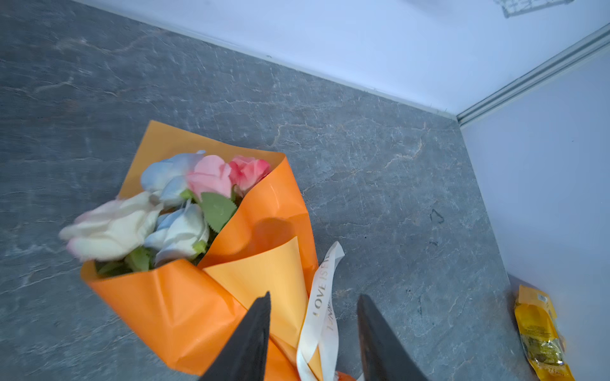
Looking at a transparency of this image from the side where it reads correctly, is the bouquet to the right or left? left
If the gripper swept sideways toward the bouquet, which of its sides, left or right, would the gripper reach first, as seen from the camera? right
